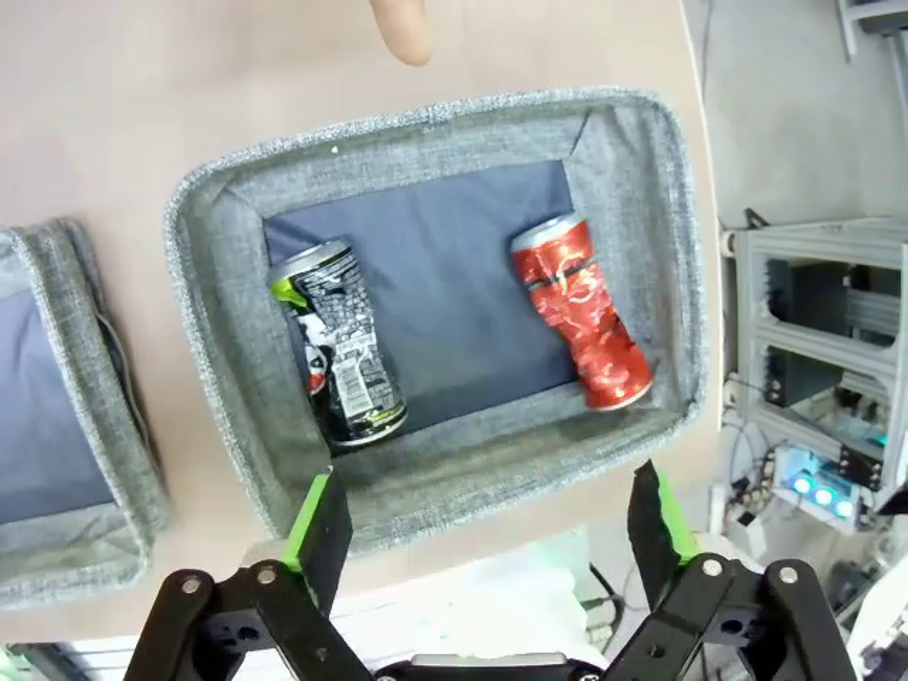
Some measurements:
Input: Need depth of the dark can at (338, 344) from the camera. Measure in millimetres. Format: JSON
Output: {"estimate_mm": 279}
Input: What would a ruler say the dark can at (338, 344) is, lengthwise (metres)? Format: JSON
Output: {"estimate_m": 0.114}
